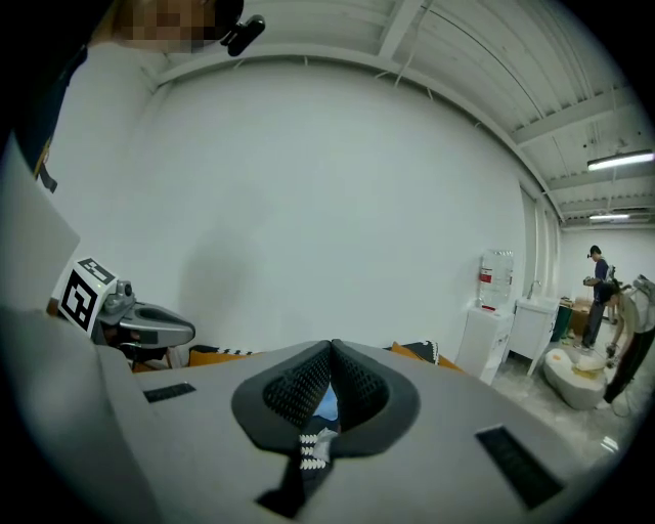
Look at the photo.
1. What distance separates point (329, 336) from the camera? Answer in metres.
Point (329, 336) sits about 0.790 meters away.
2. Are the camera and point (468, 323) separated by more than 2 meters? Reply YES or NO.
NO
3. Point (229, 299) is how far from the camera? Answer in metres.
0.709 meters or so.
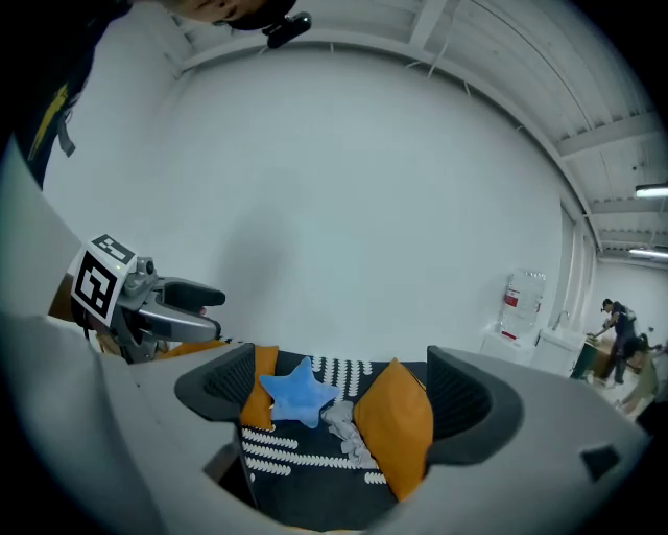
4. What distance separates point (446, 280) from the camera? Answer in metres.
Point (446, 280) sits about 0.812 meters away.
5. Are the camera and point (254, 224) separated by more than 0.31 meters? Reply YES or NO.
YES
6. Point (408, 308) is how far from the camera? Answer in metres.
0.817 meters or so.
